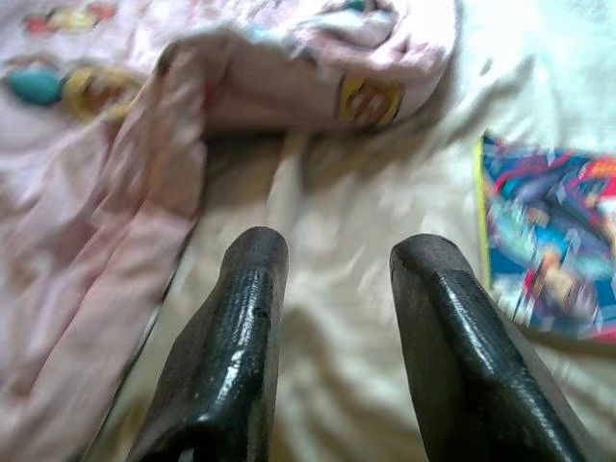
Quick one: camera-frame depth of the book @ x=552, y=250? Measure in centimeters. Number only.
31.3
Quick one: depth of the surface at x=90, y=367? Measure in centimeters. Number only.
25.1
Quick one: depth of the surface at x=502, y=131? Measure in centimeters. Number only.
42.1
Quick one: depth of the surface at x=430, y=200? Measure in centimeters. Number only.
35.8
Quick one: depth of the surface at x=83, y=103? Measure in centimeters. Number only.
33.1
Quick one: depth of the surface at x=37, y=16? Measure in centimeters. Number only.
52.2
